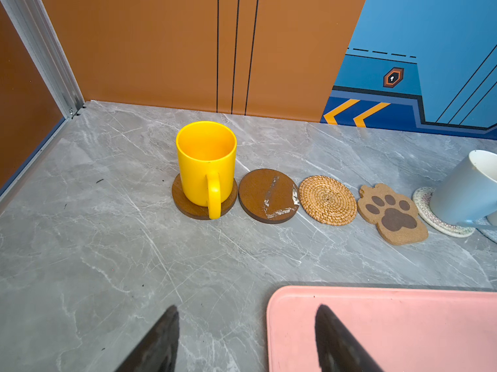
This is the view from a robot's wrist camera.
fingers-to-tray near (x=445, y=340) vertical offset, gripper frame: Down by 193 millimeters
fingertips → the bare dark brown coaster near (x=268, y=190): 300 millimeters
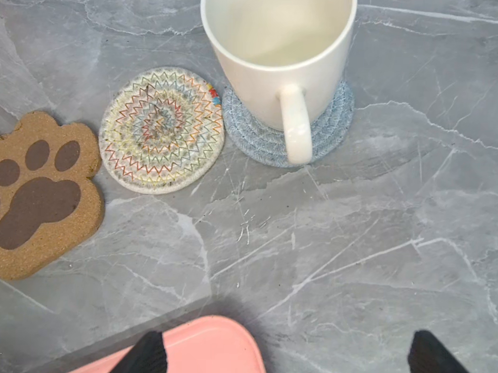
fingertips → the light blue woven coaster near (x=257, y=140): 177 millimeters
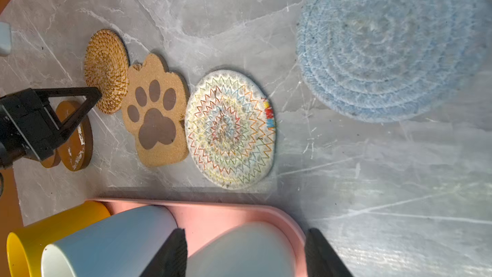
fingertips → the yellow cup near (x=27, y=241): 314 millimeters
